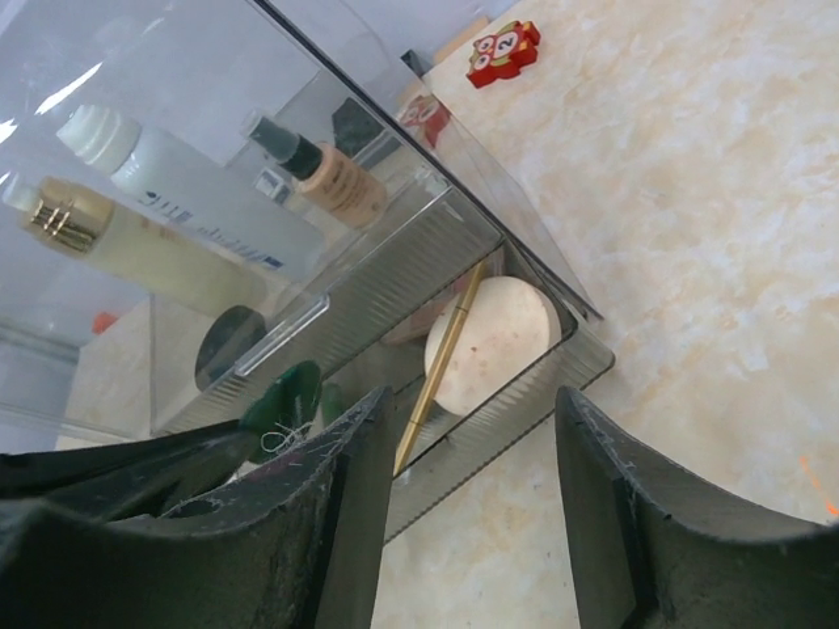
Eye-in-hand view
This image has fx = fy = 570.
Question: Seen from the reverse side of a transparent slide of this photo, which side of the white bottle at pixel column 152, row 164 is the red owl toy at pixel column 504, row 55 on: left or right?
Answer: left

Question: Which side of the white bottle at pixel column 152, row 164 do I nudge, left or right, so it ends up farther from the middle of the image?
Answer: right

Question: In pixel coordinates where y counts downward from the top row, which of the red owl toy or the white bottle at pixel column 152, row 164 has the larger y value?
Answer: the white bottle

Question: Turn the image a quarter turn counterclockwise. Which of the white bottle at pixel column 152, row 164 or the red owl toy would then be further left?
Answer: the red owl toy

